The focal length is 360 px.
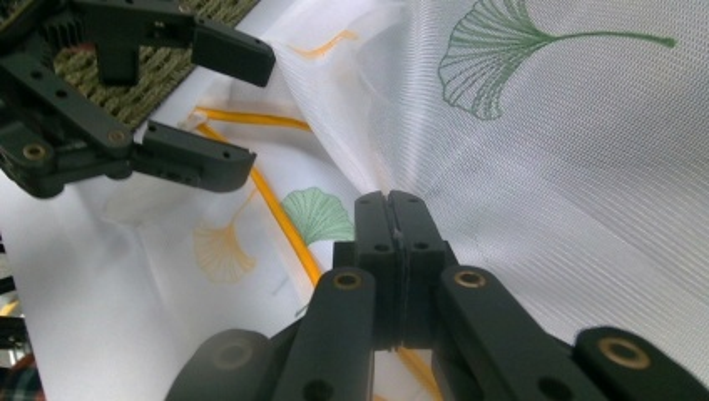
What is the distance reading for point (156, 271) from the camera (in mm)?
224

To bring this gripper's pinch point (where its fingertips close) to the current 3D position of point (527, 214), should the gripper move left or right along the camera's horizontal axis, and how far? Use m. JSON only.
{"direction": "right", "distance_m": 0.066}

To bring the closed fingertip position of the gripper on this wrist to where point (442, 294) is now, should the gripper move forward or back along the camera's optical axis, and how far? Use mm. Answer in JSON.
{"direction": "back", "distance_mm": 44}

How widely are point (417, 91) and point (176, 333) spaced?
7.27 inches

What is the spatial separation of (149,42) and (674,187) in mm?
239

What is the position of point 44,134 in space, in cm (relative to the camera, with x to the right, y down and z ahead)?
(-10.8, -2.3, 12.6)

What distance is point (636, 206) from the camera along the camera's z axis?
143 millimetres

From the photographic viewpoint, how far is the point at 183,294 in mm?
209

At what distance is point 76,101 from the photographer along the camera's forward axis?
0.411 feet

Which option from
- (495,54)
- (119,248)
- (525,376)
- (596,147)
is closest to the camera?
(525,376)

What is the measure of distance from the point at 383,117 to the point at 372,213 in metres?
0.091

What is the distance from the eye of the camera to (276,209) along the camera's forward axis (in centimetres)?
20.7

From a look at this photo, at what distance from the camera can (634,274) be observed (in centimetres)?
13.3

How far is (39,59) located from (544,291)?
0.209 metres

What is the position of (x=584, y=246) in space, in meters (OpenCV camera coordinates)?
(0.092, 0.018, 0.143)

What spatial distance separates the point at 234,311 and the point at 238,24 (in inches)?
9.13

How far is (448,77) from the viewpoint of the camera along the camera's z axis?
0.188 meters

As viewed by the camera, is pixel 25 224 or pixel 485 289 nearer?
pixel 485 289

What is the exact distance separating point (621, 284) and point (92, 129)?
0.197 m

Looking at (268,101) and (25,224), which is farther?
(25,224)

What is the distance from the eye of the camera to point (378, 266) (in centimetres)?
7.9

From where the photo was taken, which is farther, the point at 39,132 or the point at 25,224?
the point at 25,224

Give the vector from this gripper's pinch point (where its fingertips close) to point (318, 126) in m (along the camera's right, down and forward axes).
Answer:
(-0.025, -0.041, 0.058)

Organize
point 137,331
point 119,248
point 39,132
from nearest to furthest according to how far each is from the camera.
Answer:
point 39,132
point 137,331
point 119,248

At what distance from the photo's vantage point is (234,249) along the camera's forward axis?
0.682 feet

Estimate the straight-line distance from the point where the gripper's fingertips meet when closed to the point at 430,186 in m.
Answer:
0.068

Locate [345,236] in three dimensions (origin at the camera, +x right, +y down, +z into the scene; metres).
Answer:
(-0.004, 0.018, 0.184)
